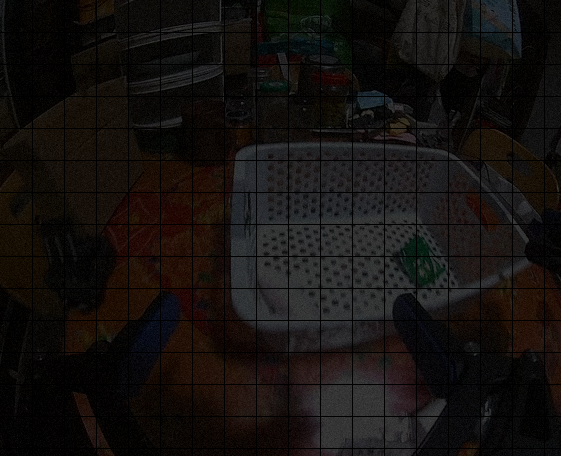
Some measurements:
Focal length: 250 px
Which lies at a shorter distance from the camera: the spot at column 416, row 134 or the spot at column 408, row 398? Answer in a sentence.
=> The spot at column 408, row 398 is nearer the lens.
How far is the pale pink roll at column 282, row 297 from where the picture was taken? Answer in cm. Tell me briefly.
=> Roughly 28.9 centimeters.
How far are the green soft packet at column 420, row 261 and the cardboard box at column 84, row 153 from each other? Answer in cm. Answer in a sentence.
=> It comes to 55.0 centimeters.
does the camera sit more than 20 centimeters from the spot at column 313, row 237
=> Yes.
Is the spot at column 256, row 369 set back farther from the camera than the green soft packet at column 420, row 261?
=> No.
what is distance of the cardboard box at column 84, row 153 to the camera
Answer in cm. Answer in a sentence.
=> The camera is 30.6 centimeters from the cardboard box at column 84, row 153.
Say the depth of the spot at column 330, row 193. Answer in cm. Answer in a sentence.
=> The camera is 37.0 centimeters from the spot at column 330, row 193.
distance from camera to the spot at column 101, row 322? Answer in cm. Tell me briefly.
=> About 26.9 centimeters.
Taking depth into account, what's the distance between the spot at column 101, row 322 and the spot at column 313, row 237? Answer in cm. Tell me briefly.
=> About 33.9 centimeters, straight-line.
